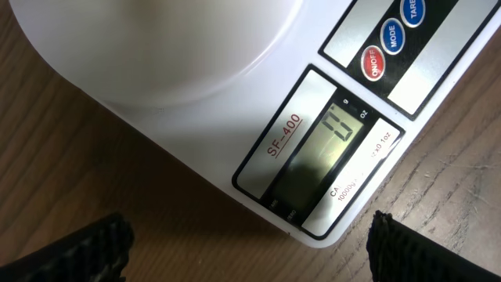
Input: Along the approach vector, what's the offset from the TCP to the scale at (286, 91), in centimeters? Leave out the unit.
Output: 5
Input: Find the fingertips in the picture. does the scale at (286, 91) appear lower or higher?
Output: Higher
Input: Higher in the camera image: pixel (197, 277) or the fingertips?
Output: The fingertips
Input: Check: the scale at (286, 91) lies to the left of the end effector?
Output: No
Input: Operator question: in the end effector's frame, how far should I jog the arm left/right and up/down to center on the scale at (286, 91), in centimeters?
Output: right by 2; up by 4
